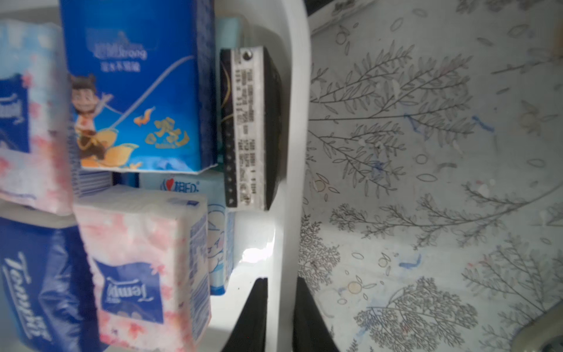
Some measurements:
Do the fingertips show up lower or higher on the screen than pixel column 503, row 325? Higher.
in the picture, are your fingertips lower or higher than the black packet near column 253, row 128 Lower.
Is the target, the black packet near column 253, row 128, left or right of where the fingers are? Left.
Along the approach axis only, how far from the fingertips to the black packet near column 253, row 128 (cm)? 1.8 centimetres.
